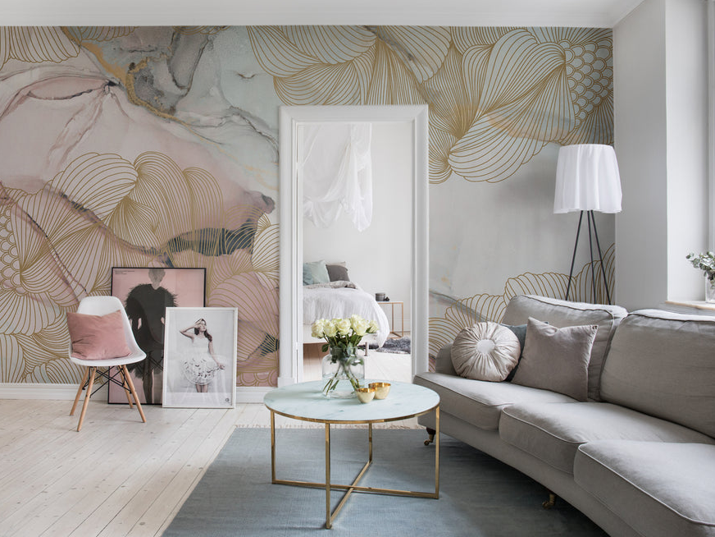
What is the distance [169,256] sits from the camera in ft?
13.7

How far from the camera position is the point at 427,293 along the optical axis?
418 cm

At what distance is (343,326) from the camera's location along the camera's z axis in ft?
8.35

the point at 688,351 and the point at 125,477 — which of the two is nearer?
the point at 688,351

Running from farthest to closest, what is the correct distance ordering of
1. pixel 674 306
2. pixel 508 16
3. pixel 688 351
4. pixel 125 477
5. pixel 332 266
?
pixel 332 266, pixel 508 16, pixel 674 306, pixel 125 477, pixel 688 351

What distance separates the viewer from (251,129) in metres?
4.15

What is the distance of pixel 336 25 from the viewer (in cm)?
413

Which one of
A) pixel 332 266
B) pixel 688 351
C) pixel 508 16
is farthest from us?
pixel 332 266

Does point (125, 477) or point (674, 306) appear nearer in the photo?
point (125, 477)

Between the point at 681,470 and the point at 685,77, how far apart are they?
2759 millimetres

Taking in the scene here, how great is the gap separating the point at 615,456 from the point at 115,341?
3.01m

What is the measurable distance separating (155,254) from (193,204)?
467 millimetres

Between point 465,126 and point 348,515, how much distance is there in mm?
2922

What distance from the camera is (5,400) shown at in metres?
4.17

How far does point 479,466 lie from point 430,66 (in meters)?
2.83

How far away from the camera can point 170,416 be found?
12.5ft

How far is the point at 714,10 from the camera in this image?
3449 millimetres

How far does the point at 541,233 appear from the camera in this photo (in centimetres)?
421

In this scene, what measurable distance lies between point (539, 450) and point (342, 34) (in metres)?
3.21

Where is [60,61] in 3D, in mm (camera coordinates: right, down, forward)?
(-2206, -1531, 4160)

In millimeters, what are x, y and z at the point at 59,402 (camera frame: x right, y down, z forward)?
(-2184, 982, 4118)

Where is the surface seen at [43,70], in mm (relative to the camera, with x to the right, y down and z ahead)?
(-2328, -1470, 4160)

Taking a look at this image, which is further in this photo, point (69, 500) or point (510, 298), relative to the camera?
point (510, 298)
